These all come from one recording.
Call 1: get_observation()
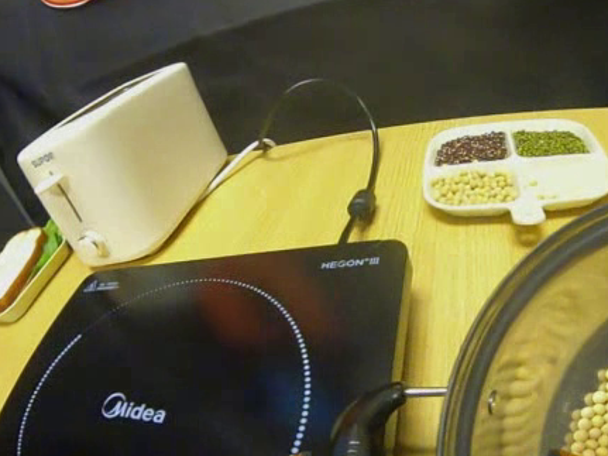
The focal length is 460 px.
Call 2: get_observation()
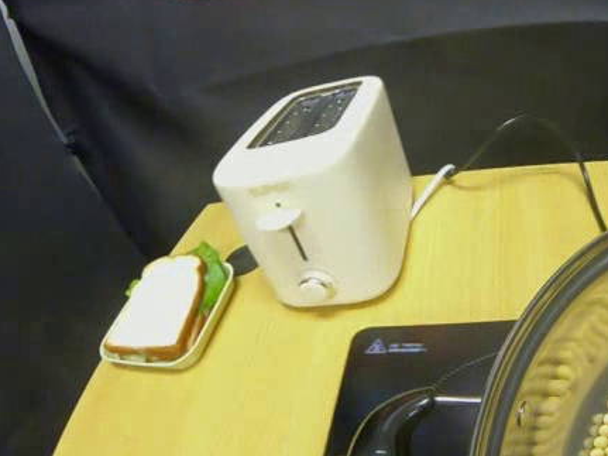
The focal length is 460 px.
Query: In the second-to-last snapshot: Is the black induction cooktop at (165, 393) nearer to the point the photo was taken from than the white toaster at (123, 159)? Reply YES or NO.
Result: YES.
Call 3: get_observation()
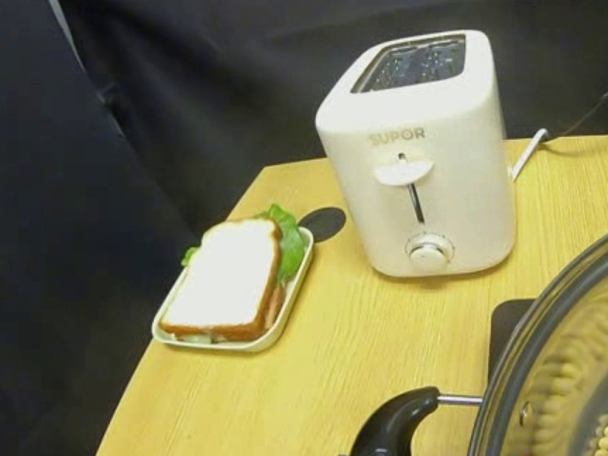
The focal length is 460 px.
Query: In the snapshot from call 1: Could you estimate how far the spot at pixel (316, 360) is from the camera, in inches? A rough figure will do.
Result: Roughly 8 in.
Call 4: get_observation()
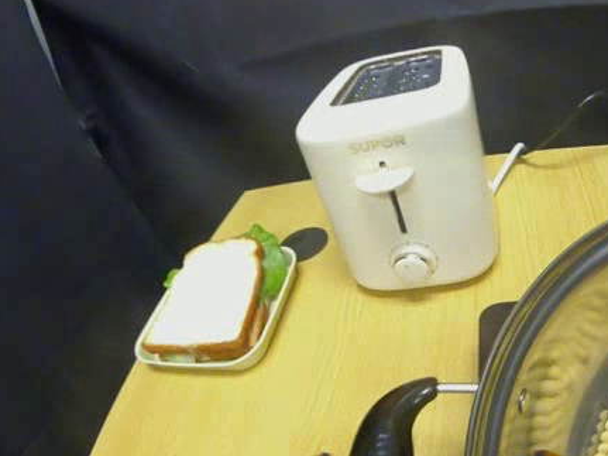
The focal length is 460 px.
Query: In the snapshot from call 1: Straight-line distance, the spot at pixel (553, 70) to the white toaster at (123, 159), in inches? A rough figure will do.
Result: About 20 in apart.
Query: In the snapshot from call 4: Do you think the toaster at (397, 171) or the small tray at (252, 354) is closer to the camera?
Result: Pretty sure it's the toaster.
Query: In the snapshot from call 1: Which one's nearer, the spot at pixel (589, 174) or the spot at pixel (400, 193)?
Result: The spot at pixel (589, 174).
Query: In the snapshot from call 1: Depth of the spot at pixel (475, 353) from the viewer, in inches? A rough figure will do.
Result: It's about 5 in away.
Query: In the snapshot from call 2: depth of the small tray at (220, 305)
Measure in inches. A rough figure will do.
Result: 17 in, roughly.
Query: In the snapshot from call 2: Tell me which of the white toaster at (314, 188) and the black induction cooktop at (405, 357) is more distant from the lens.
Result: The white toaster.
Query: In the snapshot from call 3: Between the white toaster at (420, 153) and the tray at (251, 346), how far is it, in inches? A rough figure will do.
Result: roughly 8 in
